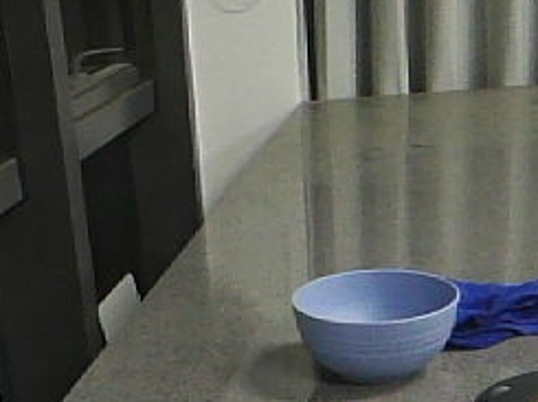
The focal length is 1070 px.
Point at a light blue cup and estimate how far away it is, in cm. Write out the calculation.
Location: (378, 339)
Edges: (297, 325), (453, 325)
Span in the image = 453 - 297 = 156 px
Physical span ≈ 13.0 cm
Distance = focal length * physical span / span in the image = 1070 * 13.0 / 156 = 89.2 cm
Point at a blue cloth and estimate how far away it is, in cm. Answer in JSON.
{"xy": [495, 313], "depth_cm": 101.8}
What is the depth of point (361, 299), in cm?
100.2
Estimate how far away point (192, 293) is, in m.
1.243
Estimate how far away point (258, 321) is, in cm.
113.0
